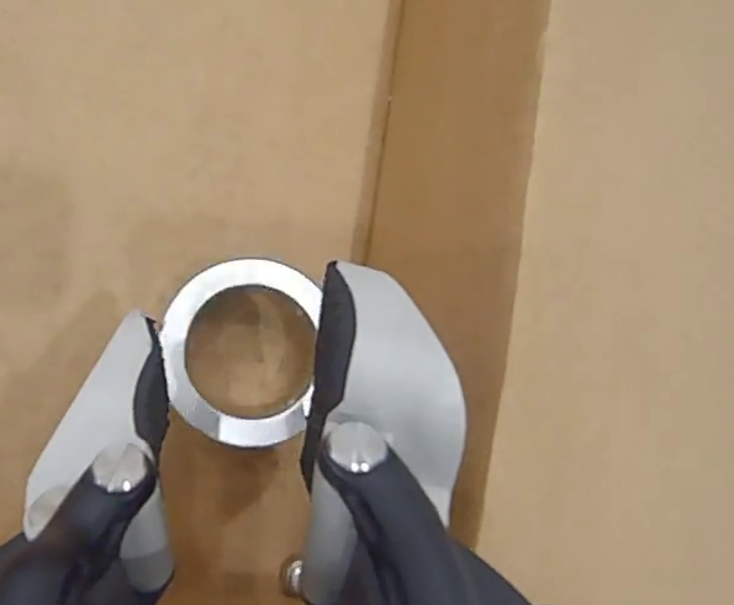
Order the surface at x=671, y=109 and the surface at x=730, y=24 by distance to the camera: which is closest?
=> surface at x=671, y=109
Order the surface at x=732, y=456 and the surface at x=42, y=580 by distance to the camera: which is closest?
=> surface at x=42, y=580
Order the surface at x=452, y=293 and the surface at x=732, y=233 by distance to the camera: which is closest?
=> surface at x=452, y=293
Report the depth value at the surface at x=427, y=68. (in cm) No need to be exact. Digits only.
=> 17
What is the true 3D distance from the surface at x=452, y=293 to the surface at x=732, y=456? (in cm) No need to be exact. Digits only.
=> 12
